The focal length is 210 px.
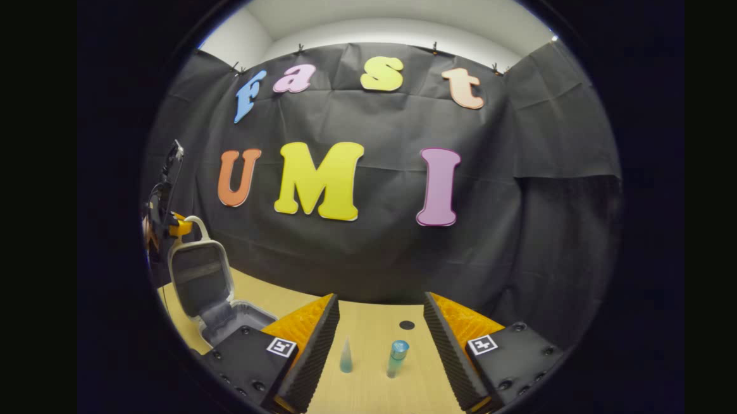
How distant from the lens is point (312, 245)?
2.438ft

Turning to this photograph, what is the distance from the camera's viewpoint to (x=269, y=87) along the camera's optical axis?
32.67 inches

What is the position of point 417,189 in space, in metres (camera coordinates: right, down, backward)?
(0.179, -0.071, -0.708)

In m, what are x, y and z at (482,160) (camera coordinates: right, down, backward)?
(0.493, -0.234, -0.745)

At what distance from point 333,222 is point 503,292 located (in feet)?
2.964

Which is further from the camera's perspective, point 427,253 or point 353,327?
point 427,253

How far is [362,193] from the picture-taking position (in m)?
0.735

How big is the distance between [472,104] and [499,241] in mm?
755

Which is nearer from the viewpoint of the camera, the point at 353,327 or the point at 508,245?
the point at 353,327

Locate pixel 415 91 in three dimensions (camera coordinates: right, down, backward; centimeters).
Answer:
(20.9, -61.8, -76.8)

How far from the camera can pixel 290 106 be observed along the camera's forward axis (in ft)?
2.622

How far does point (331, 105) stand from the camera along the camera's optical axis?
2.589 feet

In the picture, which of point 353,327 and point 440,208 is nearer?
point 353,327

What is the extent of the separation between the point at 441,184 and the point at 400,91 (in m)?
0.531

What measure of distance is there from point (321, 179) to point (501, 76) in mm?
1326

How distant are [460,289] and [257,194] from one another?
100.9 cm

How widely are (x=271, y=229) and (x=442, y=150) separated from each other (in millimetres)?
792

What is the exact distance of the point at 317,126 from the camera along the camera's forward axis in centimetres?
78.2

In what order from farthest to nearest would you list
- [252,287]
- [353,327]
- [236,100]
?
[236,100] → [252,287] → [353,327]

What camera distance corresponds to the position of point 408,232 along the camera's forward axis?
71.3 centimetres

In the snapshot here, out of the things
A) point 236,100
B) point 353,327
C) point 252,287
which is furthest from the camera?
point 236,100

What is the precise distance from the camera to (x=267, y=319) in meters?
0.457

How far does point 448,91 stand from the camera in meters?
0.760
